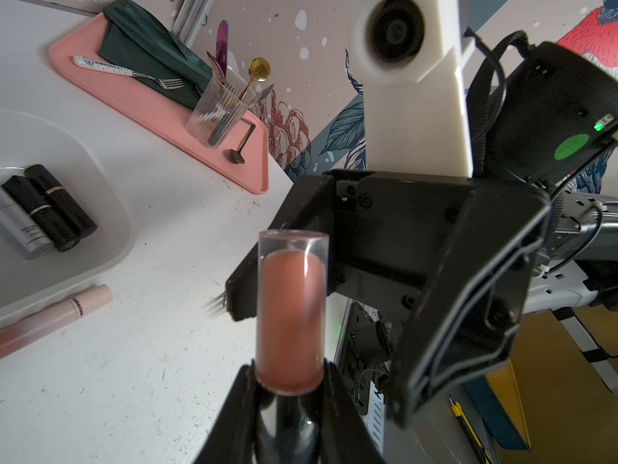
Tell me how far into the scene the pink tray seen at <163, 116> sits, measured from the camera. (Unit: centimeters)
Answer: 43.3 centimeters
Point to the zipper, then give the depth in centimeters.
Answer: The camera can't see the zipper from here.
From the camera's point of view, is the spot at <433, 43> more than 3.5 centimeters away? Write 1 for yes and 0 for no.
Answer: 1
